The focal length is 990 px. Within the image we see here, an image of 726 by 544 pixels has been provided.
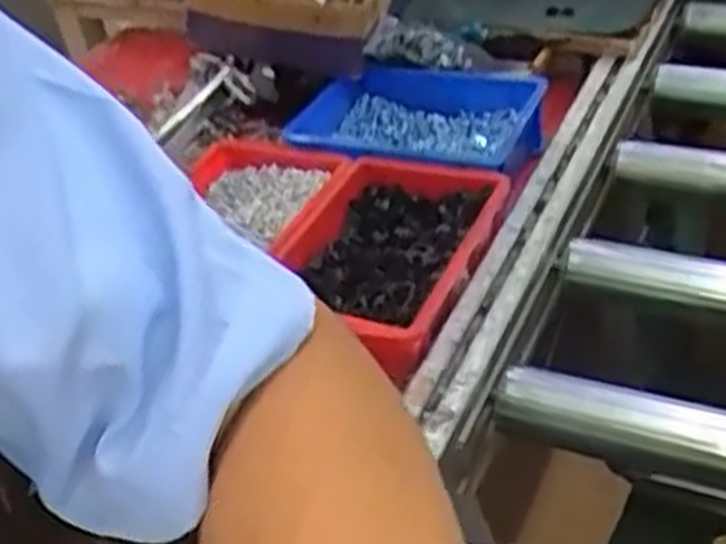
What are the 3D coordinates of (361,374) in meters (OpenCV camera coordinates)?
(0.000, 0.033, 0.323)

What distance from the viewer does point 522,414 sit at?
2.135 ft

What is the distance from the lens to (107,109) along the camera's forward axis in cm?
29.8

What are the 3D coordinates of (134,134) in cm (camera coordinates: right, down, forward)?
(-6.7, -4.1, 29.6)

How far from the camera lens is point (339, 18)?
0.885 m

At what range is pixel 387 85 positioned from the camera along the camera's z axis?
0.952 meters

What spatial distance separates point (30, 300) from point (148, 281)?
0.113 feet

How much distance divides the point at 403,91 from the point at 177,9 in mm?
365

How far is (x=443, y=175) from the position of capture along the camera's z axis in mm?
780

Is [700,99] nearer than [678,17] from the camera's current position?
Yes

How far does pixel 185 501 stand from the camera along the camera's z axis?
292 mm

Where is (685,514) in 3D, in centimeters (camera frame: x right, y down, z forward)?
(45.4, 34.3, 138.4)

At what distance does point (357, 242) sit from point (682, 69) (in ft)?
1.284

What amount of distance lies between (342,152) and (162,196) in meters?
0.536

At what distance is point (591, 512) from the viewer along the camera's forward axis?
3.479 feet

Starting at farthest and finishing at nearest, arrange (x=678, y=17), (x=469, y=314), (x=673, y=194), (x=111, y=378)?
(x=678, y=17) > (x=673, y=194) > (x=469, y=314) > (x=111, y=378)

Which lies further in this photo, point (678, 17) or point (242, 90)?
point (678, 17)

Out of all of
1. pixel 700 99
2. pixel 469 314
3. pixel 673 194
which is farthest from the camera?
pixel 700 99

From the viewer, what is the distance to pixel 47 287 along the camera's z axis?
258mm

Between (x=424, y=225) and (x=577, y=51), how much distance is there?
343 mm

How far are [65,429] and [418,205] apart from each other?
1.733 feet

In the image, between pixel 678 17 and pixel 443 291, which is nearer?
pixel 443 291

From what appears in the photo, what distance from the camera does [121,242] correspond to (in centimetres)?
27.8
